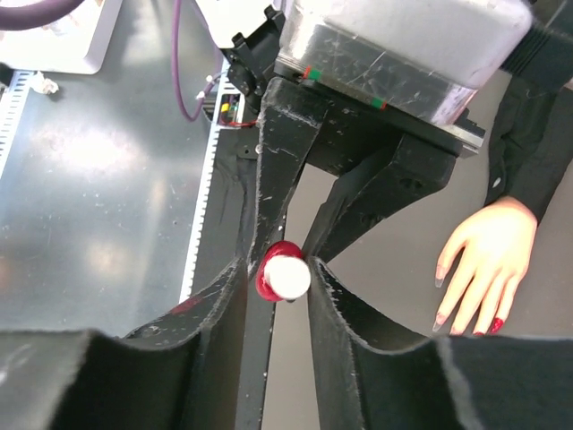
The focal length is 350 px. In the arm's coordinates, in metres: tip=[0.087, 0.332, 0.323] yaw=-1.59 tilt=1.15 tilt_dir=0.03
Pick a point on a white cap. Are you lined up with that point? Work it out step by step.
White cap: at (287, 273)
Spot straight below the gripper: (308, 299)
Gap right in the picture ≈ 0.007 m (as if seen from straight overhead; perspective puts the point's pixel left of the landing spot)
Gap up in the picture ≈ -0.006 m (as if seen from straight overhead; perspective puts the point's pixel above the landing spot)
Picture right, in the arm's axes = (cos(yaw), sin(yaw)) = (cos(-1.59), sin(-1.59)) = (-0.019, -1.000)
Picture up, in the arm's axes = (-sin(yaw), cos(yaw)) = (1.000, -0.019)
Move = gap right * picture right + gap up * picture up = 0.007 * (-0.019, -1.000) + (-0.006) * (1.000, -0.019) = (-0.006, -0.007) m
Target = tip + move = (0.087, 0.332) + (-0.006, -0.007) = (0.081, 0.325) m
Distance to move = sqrt((-0.006)^2 + (-0.007)^2) = 0.009 m
Lined up (within 0.02 m)? 0.009 < 0.02, so yes
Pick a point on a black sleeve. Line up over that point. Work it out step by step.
Black sleeve: at (532, 133)
Spot straight below the gripper: (308, 299)
Gap right in the picture ≈ 0.280 m
Gap up in the picture ≈ 0.192 m
Picture right, in the arm's axes = (cos(yaw), sin(yaw)) = (cos(-1.59), sin(-1.59)) = (-0.019, -1.000)
Picture up, in the arm's axes = (-sin(yaw), cos(yaw)) = (1.000, -0.019)
Move = gap right * picture right + gap up * picture up = 0.280 * (-0.019, -1.000) + 0.192 * (1.000, -0.019) = (0.187, -0.284) m
Target = tip + move = (0.087, 0.332) + (0.187, -0.284) = (0.274, 0.048) m
Distance to move = sqrt(0.187^2 + (-0.284)^2) = 0.340 m
Lined up already (within 0.02 m)? 0.340 >= 0.02, so no
